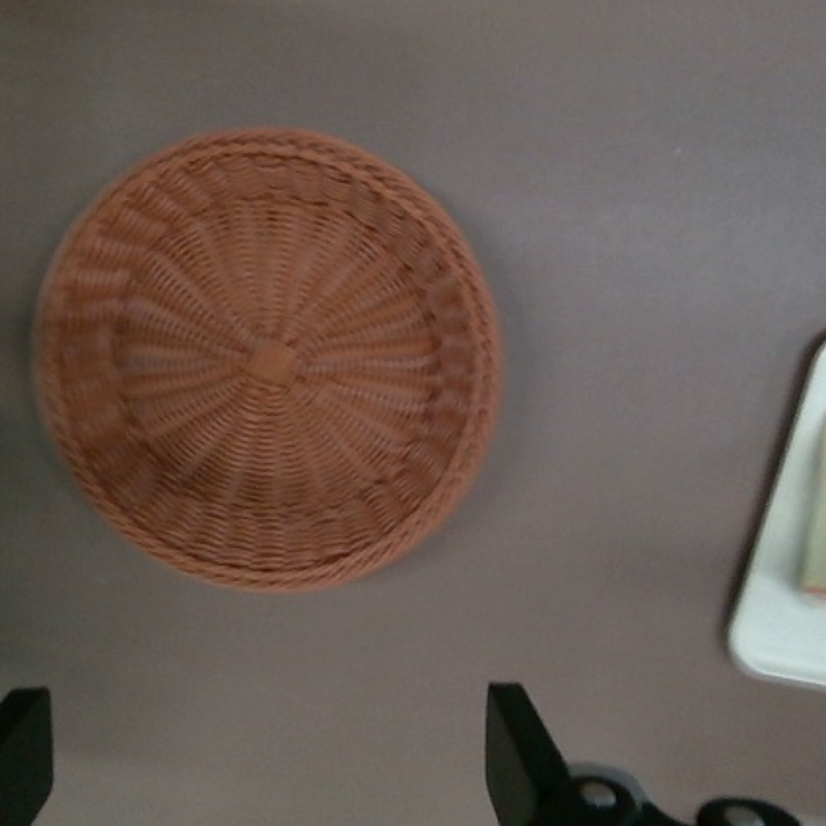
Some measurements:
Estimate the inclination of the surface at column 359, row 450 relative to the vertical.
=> 87°.
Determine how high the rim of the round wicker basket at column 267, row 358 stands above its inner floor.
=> 0.043 m.
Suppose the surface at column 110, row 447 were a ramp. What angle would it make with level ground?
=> 51°.
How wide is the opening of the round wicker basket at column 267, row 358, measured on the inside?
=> 0.274 m.
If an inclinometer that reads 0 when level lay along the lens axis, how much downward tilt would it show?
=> 79°.
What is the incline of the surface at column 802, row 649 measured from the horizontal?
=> 0°.
